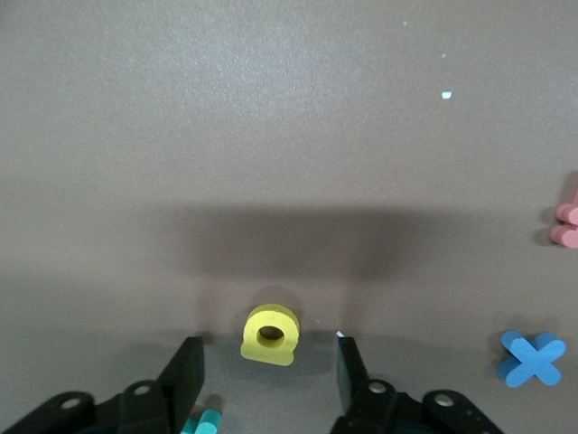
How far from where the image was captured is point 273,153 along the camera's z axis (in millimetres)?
141

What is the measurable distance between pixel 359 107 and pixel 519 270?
9.9 centimetres

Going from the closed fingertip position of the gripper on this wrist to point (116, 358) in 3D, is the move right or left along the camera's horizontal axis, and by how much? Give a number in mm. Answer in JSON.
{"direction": "left", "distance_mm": 71}

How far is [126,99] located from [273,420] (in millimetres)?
158

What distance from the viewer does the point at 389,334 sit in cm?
15.7

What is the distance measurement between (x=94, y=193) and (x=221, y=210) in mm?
54

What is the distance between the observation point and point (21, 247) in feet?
0.494

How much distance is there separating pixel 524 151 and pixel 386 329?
94mm

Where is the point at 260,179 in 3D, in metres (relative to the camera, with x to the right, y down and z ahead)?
(-0.013, -0.017, 0.144)

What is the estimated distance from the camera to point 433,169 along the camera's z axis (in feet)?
0.467

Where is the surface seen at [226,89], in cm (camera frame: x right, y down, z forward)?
(-2.6, -5.2, 13.7)

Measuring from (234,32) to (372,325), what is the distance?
0.134 metres

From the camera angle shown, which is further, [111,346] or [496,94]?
[111,346]

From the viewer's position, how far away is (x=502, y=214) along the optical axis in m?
0.146

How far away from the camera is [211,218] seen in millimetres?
147

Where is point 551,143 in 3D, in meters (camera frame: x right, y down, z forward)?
(0.105, -0.031, 0.140)

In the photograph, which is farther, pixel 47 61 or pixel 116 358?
pixel 116 358

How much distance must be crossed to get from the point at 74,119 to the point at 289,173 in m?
0.089

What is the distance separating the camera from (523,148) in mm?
140

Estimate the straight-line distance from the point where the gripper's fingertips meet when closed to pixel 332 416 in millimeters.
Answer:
43

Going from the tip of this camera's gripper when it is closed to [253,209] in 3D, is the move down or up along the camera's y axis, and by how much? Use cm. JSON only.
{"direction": "up", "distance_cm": 6.7}

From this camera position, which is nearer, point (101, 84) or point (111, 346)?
point (101, 84)

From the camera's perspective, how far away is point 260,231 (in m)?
0.148

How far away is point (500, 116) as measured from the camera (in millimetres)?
138

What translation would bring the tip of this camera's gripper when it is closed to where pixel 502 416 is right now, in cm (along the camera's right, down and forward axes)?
(11.1, 3.1, 0.1)
